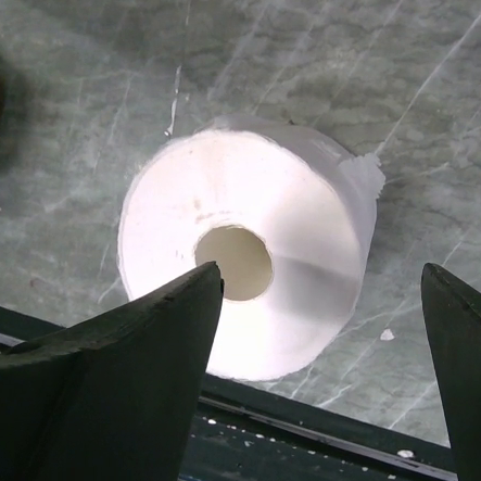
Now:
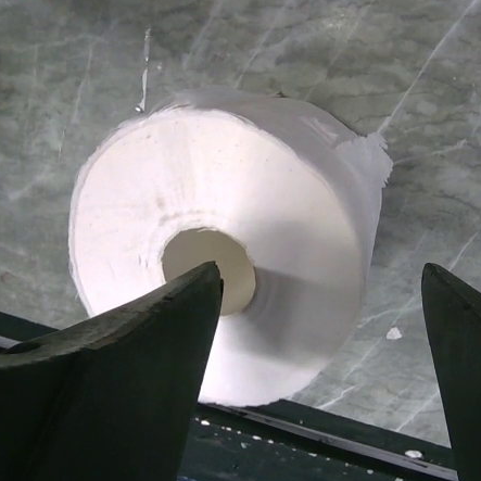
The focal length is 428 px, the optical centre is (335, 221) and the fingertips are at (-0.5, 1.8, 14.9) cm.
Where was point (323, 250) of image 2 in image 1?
[329, 244]
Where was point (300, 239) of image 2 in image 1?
[310, 236]
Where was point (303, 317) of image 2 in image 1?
[310, 302]
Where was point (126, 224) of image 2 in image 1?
[167, 222]
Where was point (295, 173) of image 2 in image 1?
[308, 182]
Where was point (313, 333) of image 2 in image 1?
[317, 319]
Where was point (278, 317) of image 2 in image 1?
[289, 304]
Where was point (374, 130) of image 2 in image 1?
[370, 152]
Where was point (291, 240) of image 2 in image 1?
[303, 237]
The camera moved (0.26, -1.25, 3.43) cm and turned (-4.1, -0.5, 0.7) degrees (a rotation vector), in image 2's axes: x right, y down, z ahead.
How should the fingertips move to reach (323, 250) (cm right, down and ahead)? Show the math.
In image 1: (329, 244)
Lens distortion: small
Without the rotation = (329, 244) rotated by (4.1, 0.5, -0.7) degrees = (333, 213)
Parallax in y = 213 - 250 = -37 px
Pixels from centre = 213 - 221 = -8 px
Depth = (focal length × move down - pixels from centre × move ahead) / parallax = (428 × (-1.25) - (-8) × 3.43) / (-37) = (-535 - (-27.44)) / (-37) = -507.56 / (-37) = 13.7 cm
Right of the camera = (x - centre x) × depth / focal length = (323 - 335) × 13.7 / 428 = -0.4 cm
Down from the camera = (y - centre y) × depth / focal length = (250 - 221) × 13.7 / 428 = 0.9 cm
Offset = (right, down, depth) - fingertips = (-0.4, 0.9, 13.7) - (-0.5, 1.8, 14.9) = (0.1, -0.9, -1.2) cm
Would closing now pinch that exact spot? maybe
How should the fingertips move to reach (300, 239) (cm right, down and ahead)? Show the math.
In image 1: (310, 236)
Lens distortion: small
Without the rotation = (310, 236) rotated by (4.1, 0.5, -0.7) degrees = (314, 206)
Parallax in y = 206 - 239 = -33 px
Pixels from centre = 206 - 221 = -15 px
Depth = (focal length × move down - pixels from centre × move ahead) / parallax = (428 × (-1.25) - (-15) × 3.43) / (-33) = (-535 - (-51.45)) / (-33) = -483.55 / (-33) = 14.7 cm
Right of the camera = (x - centre x) × depth / focal length = (300 - 335) × 14.7 / 428 = -1.2 cm
Down from the camera = (y - centre y) × depth / focal length = (239 - 221) × 14.7 / 428 = 0.6 cm
Offset = (right, down, depth) - fingertips = (-1.2, 0.6, 14.7) - (-0.5, 1.8, 14.9) = (-0.7, -1.2, -0.2) cm
Would closing now pinch that exact spot? maybe
